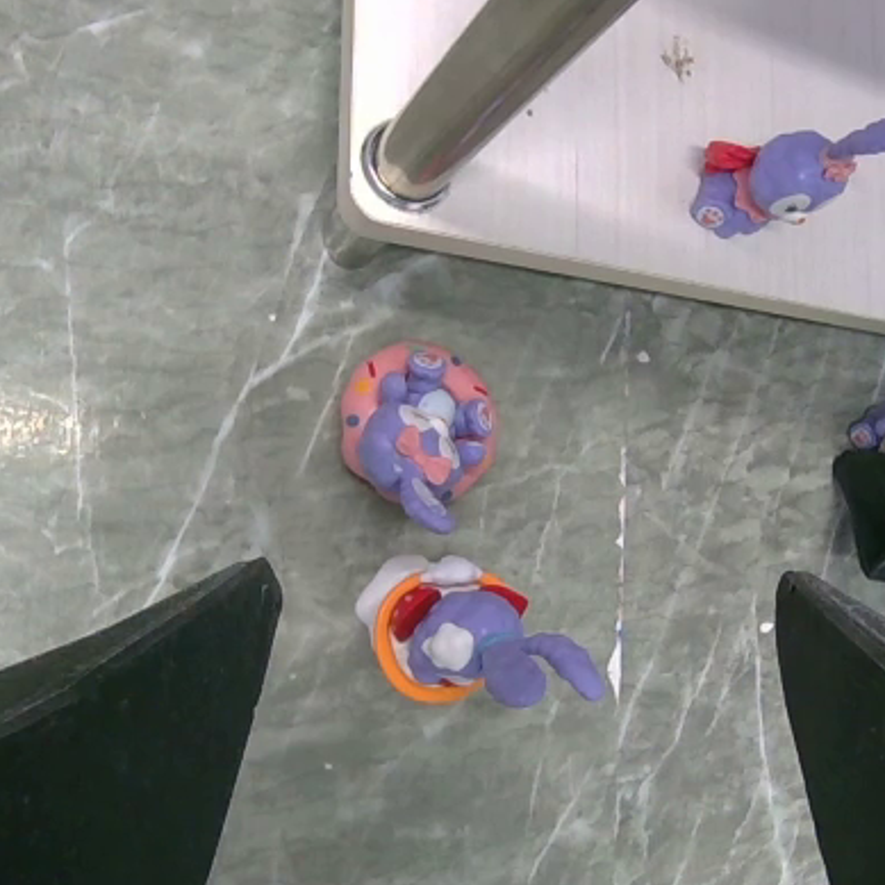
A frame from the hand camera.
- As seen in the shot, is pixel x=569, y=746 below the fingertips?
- yes
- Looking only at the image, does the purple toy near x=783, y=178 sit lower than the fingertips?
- no
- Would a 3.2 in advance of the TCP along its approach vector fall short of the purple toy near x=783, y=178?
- yes
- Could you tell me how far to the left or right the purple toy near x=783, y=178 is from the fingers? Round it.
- 3 in right
